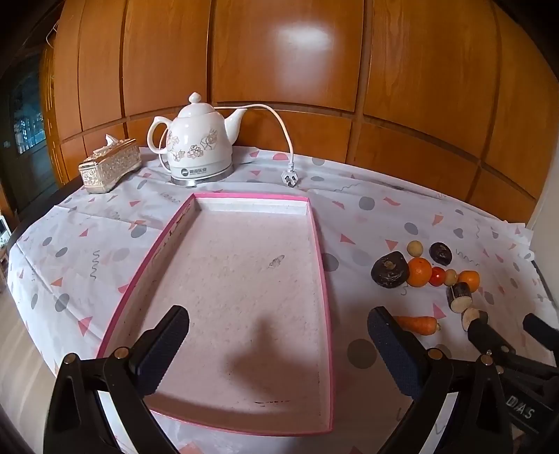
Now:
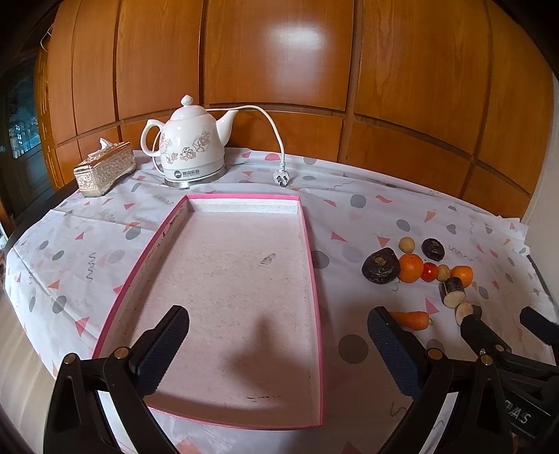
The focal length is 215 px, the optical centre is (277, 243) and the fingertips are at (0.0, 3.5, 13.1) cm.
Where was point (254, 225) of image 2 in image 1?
[262, 226]
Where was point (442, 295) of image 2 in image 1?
[450, 300]
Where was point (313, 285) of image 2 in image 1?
[323, 289]
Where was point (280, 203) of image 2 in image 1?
[289, 204]
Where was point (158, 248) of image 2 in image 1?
[164, 247]
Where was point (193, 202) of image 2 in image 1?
[200, 200]
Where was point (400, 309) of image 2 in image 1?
[407, 314]
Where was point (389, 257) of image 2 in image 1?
[398, 261]
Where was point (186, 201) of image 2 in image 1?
[193, 200]
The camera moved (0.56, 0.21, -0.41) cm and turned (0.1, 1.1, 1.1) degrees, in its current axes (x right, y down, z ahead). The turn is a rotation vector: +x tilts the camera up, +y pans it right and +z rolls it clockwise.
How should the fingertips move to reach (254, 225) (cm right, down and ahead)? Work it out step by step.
In image 1: (262, 226)
Lens distortion: small
Corrected for the turn = (262, 226) rotated by (-0.1, -1.1, -1.1) degrees = (258, 227)
Parallax in x = 258 - 254 = 4 px, too small to triangulate
Estimated depth ~ 30.6 cm
Right of the camera = (x - centre x) * depth / focal length = (254 - 277) * 30.6 / 215 = -3.3 cm
Down from the camera = (y - centre y) * depth / focal length = (225 - 243) * 30.6 / 215 = -2.6 cm
From the fingertips = (right, down, depth) - fingertips = (-3.3, -2.6, 30.6) - (0.0, 3.5, 13.1) = (-3.3, -6.1, 17.5) cm
Is that point where the fingertips would close? no
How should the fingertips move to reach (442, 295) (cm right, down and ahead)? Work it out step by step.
In image 1: (450, 300)
Lens distortion: too large to triangulate
Estimated depth ~ 22.0 cm
Right of the camera ~ 22.4 cm
Down from the camera ~ 7.0 cm
From the fingertips = (right, down, depth) - fingertips = (22.4, 7.0, 22.0) - (0.0, 3.5, 13.1) = (22.4, 3.5, 8.9) cm
Is that point where the fingertips would close? no
